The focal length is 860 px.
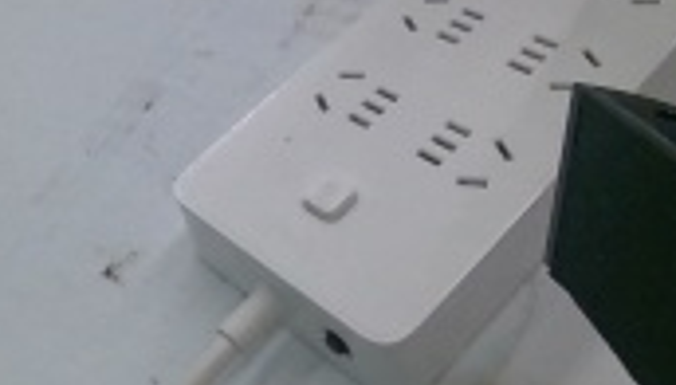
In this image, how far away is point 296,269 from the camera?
0.227 metres

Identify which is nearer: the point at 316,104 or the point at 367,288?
the point at 367,288

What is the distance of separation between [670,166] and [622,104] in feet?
0.040

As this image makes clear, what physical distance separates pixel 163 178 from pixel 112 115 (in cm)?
4.3

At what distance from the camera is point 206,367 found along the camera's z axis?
23.1cm

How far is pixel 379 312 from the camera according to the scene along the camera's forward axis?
21.6 cm

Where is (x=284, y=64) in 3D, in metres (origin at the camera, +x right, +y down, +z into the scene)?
(-0.021, -0.048, 0.322)

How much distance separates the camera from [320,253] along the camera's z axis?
229 millimetres

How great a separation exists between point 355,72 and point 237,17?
9.4cm

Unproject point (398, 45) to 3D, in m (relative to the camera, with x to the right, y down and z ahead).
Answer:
(0.018, -0.047, 0.275)

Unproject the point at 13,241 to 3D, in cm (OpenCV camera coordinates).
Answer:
(-11.3, 1.8, 28.7)

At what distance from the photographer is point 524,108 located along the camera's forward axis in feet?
0.823

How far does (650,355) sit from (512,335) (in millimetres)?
146

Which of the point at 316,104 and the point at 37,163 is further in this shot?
the point at 37,163

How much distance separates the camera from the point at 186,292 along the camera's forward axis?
0.865 feet

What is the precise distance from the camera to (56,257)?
28.0cm

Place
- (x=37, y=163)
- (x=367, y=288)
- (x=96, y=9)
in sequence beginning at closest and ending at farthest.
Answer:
(x=367, y=288) → (x=37, y=163) → (x=96, y=9)

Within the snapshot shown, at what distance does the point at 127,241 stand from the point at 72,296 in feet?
0.084

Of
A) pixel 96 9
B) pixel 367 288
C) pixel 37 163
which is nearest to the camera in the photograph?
pixel 367 288

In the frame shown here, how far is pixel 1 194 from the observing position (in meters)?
0.302

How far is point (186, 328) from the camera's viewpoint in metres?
0.255

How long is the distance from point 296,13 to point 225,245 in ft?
0.432
